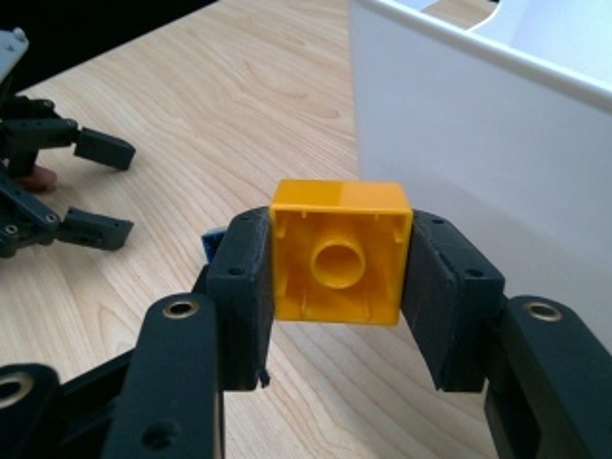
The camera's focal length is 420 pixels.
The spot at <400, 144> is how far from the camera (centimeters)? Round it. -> 16 cm
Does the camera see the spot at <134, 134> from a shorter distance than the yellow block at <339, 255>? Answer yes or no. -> no
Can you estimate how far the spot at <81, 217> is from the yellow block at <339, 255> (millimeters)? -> 202 mm
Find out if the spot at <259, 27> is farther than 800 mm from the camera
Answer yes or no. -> no
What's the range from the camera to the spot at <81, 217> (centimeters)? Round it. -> 25 cm
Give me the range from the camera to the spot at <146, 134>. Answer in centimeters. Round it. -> 36 cm
